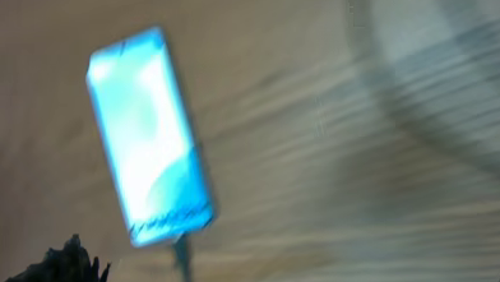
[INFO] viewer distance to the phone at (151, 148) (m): 0.322
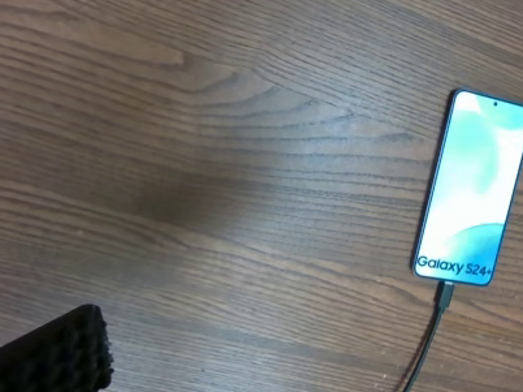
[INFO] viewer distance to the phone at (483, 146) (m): 0.343
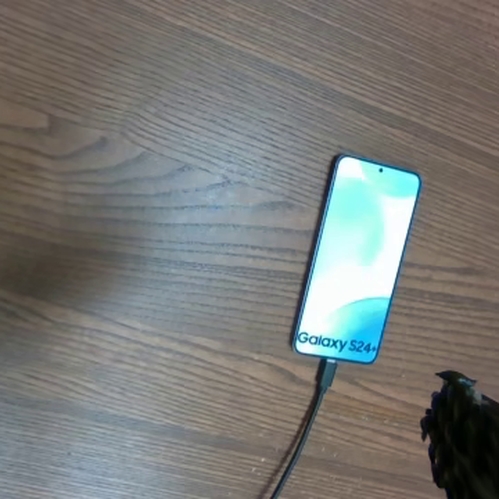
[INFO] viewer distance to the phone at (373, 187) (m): 0.341
